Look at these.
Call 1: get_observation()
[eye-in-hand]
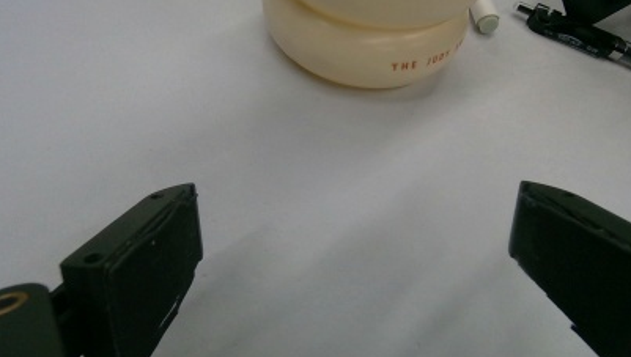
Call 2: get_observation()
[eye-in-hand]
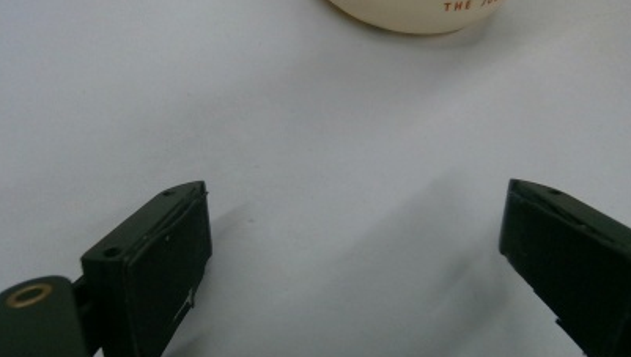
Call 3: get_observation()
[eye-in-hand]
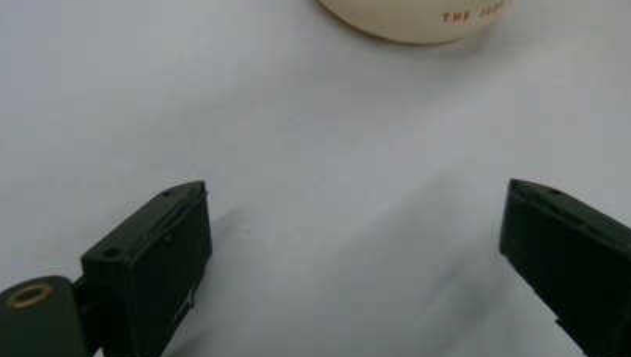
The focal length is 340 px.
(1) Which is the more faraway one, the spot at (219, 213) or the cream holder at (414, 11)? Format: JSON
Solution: {"value": "cream holder at (414, 11)"}
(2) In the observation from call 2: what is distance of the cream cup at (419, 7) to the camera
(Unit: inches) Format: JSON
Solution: {"value_in": 5.2}
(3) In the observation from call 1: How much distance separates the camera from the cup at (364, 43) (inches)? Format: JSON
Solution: {"value_in": 5.6}
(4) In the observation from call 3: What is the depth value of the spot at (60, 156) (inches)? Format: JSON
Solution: {"value_in": 4.7}
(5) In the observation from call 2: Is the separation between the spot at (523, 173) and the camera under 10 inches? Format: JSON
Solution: {"value": true}
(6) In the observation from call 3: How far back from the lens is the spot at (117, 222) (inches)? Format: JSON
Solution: {"value_in": 4.3}
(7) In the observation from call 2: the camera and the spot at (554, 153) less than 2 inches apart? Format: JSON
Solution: {"value": false}
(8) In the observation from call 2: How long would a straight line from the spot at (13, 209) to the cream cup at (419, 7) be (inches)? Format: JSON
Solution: {"value_in": 6.3}
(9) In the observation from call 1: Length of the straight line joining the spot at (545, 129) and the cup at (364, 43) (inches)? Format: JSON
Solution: {"value_in": 4.0}
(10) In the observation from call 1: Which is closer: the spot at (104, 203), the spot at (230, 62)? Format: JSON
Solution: {"value": "spot at (104, 203)"}
